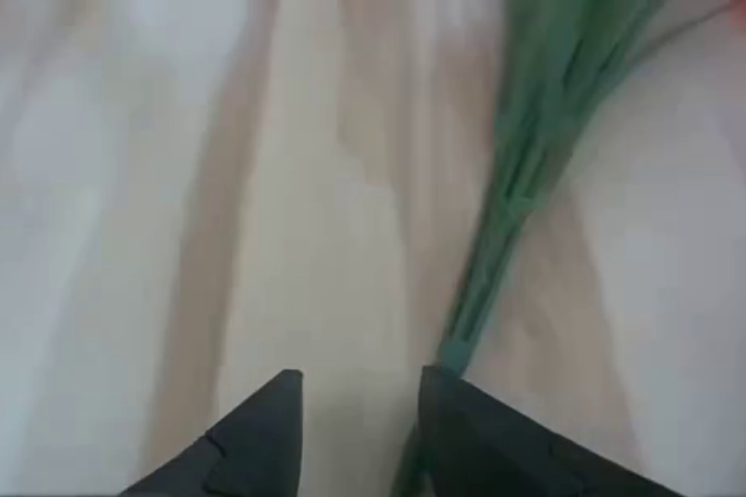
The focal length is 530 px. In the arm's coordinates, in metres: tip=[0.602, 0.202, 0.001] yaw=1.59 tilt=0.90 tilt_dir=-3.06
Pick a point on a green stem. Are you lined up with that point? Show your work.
Green stem: pixel (506, 246)
Where the gripper would land if it went straight down: (363, 400)
Error right in the picture ≈ 0.037 m
Error up in the picture ≈ 0.038 m
Picture right, in the arm's axes = (cos(yaw), sin(yaw)) = (cos(1.59), sin(1.59)) = (-0.019, 1.000)
Picture up, in the arm's axes = (-sin(yaw), cos(yaw)) = (-1.000, -0.019)
Move = error right × picture right + error up × picture up = 0.037 × (-0.019, 1.000) + 0.038 × (-1.000, -0.019) = (-0.039, 0.036) m
Target = tip + move = (0.602, 0.202) + (-0.039, 0.036) = (0.563, 0.238) m
Distance to move = √((-0.039)² + 0.036²) = 0.053 m
Lined up (within 0.02 m)? 0.053 ≥ 0.02, so no
